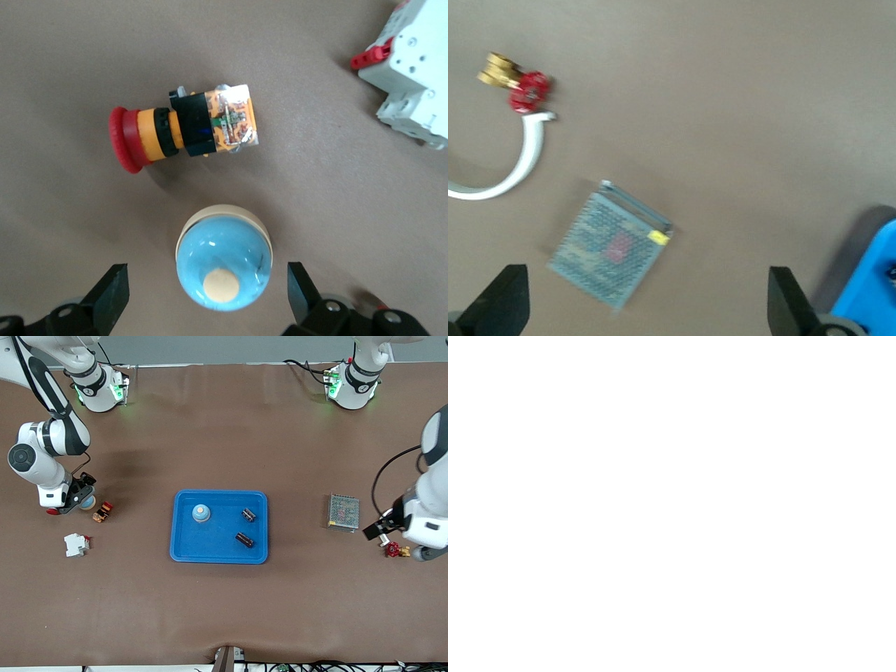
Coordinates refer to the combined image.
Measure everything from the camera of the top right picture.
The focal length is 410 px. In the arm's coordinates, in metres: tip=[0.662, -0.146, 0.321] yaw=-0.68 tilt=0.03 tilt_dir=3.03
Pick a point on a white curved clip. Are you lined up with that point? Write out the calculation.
White curved clip: pixel (471, 192)
Where the gripper would land: (672, 158)
Offset right in the picture ≈ -0.243 m
Offset up in the picture ≈ -0.036 m
Picture right, in the arm's axes = (cos(yaw), sin(yaw)) = (cos(-0.68), sin(-0.68)) = (0.778, -0.629)
Picture up, in the arm's axes = (-sin(yaw), cos(yaw)) = (0.629, 0.778)
Move = offset right × picture right + offset up × picture up = -0.243 × (0.778, -0.629) + (-0.036) × (0.629, 0.778) = (-0.212, 0.125) m
Goal = tip + move = (0.662, -0.146) + (-0.212, 0.125) = (0.450, -0.021) m
Length of the move = √((-0.212)² + 0.125²) = 0.246 m
Lined up (within 0.02 m)? 0.246 ≥ 0.02, so no
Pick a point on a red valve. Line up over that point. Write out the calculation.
Red valve: pixel (522, 85)
Where the gripper would land: (672, 158)
Offset right in the picture ≈ -0.159 m
Offset up in the picture ≈ 0.090 m
Picture right, in the arm's axes = (cos(yaw), sin(yaw)) = (cos(-0.68), sin(-0.68)) = (0.778, -0.629)
Picture up, in the arm's axes = (-sin(yaw), cos(yaw)) = (0.629, 0.778)
Move = offset right × picture right + offset up × picture up = -0.159 × (0.778, -0.629) + 0.090 × (0.629, 0.778) = (-0.067, 0.170) m
Goal = tip + move = (0.662, -0.146) + (-0.067, 0.170) = (0.595, 0.024) m
Length of the move = √((-0.067)² + 0.170²) = 0.183 m
Lined up before the move (within 0.02 m)? 0.183 ≥ 0.02, so no
